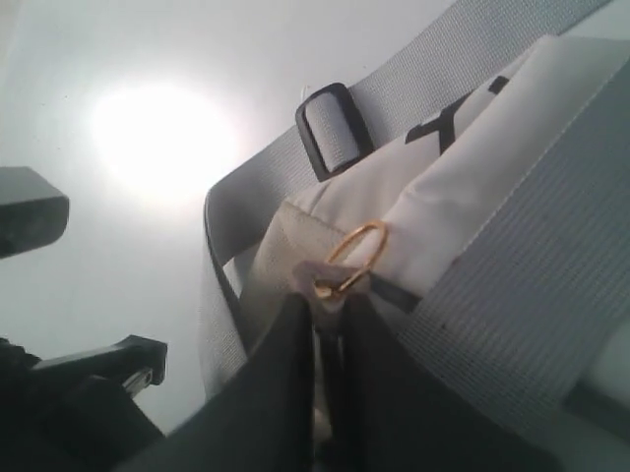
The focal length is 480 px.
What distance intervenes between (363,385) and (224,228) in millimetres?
187

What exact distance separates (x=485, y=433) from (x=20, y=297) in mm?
528

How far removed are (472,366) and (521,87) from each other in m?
0.079

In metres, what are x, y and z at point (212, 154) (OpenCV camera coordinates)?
(-0.065, -0.038, 0.307)

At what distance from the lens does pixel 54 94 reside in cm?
54.4

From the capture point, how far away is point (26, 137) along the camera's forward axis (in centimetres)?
58.2

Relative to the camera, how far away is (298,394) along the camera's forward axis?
89 mm

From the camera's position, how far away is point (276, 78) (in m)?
0.279

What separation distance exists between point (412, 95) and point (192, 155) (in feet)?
0.550

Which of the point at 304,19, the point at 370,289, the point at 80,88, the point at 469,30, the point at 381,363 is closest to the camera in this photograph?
the point at 381,363

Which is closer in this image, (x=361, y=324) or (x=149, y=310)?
(x=361, y=324)

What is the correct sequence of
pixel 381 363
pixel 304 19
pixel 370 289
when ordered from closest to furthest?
pixel 381 363 < pixel 370 289 < pixel 304 19

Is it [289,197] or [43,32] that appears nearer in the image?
[289,197]

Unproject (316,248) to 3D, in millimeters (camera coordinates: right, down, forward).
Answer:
(1, 14, 201)

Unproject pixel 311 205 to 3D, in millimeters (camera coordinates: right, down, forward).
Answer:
(-1, -5, 220)

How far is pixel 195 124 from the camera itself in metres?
0.329

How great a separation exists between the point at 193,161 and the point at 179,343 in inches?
4.57

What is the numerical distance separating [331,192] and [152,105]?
22.5cm

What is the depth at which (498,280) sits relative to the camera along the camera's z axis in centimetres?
10.5

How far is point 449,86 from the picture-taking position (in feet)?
0.652

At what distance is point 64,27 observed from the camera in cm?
57.0

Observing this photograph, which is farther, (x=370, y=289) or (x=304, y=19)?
(x=304, y=19)

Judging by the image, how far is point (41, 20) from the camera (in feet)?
2.101
